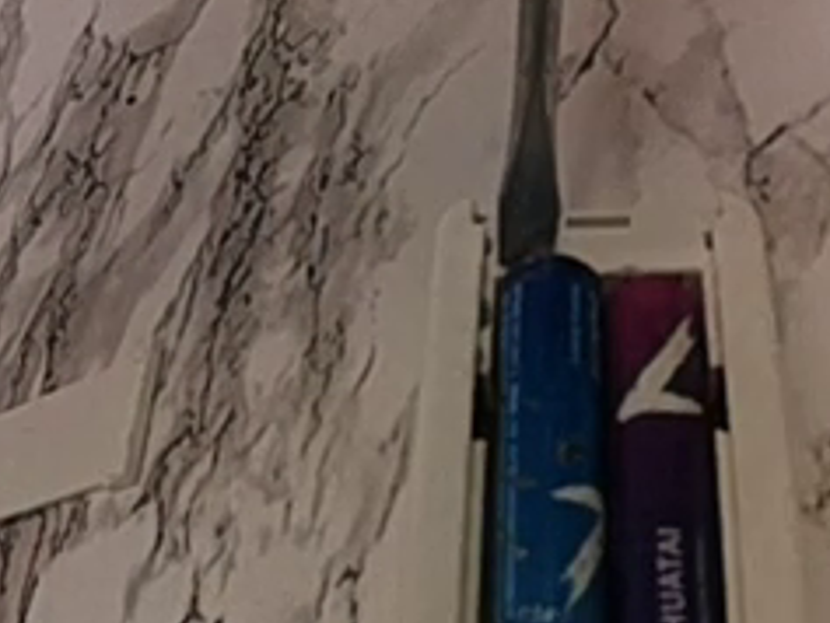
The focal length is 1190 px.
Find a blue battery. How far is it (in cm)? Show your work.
Position in the image: (548, 428)
Edges: (492, 474), (604, 474)
Size in the image = 604 - 492 = 112 px
Physical size ≈ 1.0 cm
Distance from the camera = focal length · physical size / size in the image = 1190 · 1.0 / 112 = 10.6 cm
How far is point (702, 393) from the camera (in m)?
0.112
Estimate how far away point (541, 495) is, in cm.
10.4
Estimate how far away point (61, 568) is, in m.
0.179
